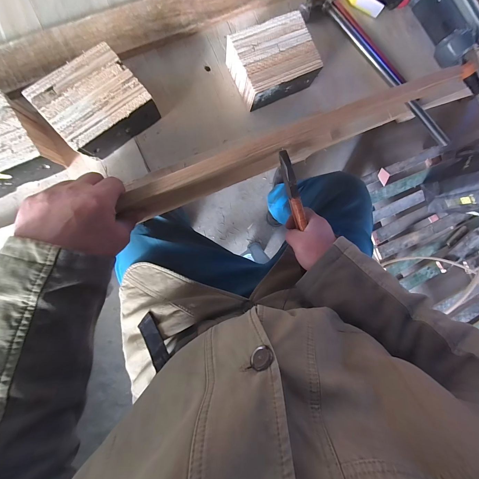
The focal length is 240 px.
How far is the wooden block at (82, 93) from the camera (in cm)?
33.5
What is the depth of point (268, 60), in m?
0.350
